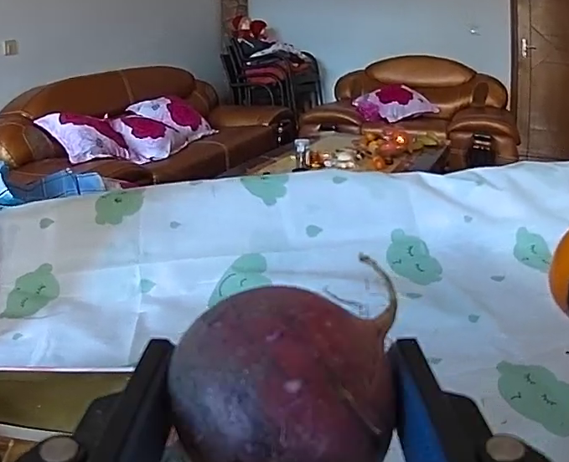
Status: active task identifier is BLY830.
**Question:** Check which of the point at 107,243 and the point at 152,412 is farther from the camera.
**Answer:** point at 107,243

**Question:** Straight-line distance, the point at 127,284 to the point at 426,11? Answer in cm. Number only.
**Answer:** 421.4

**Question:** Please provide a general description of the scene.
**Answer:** A gripper holds a dark purple, round, root-like item with a thin curled stem above a white surface printed with green cartoon shapes. Behind it is a living room with brown seating, floral cushions, stacked chairs and a low table bearing fruit and other items. A wooden door is visible on the right.

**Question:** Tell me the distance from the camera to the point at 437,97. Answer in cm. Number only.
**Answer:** 357.5

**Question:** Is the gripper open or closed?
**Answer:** The gripper is partly open, with its fingers closed around an object.

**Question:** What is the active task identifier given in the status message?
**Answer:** BLY830

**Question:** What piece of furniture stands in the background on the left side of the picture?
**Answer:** A brown sofa

